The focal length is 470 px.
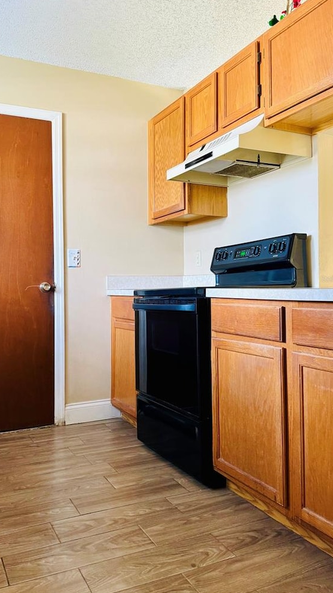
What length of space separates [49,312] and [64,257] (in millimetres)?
385

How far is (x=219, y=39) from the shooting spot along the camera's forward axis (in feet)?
9.12

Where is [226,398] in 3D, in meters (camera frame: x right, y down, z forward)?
(0.25, 0.42, 1.97)

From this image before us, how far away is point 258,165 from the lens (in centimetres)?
255

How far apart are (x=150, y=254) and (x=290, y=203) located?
129cm

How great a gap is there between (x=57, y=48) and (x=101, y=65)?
1.14ft

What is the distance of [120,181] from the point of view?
11.1ft

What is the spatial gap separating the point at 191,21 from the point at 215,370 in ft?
6.40

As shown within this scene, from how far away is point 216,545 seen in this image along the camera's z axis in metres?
1.63

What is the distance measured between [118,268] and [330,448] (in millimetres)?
2230

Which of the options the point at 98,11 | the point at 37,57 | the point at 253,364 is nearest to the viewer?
the point at 253,364

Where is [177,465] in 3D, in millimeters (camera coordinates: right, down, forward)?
(55, 824, 2315)

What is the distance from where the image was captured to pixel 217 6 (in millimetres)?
2438

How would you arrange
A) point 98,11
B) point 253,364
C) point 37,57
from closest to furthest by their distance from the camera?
point 253,364
point 98,11
point 37,57

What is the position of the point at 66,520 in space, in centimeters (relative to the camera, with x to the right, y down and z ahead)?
(-39, 86, 184)

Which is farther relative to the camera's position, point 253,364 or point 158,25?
point 158,25

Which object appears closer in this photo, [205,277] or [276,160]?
[276,160]

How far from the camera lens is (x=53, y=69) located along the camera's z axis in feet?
10.3

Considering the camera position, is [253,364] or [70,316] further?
[70,316]

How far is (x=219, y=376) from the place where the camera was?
2029 mm

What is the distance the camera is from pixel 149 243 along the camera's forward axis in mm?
3528

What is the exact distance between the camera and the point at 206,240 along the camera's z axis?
11.1 ft

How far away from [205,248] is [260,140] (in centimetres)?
122
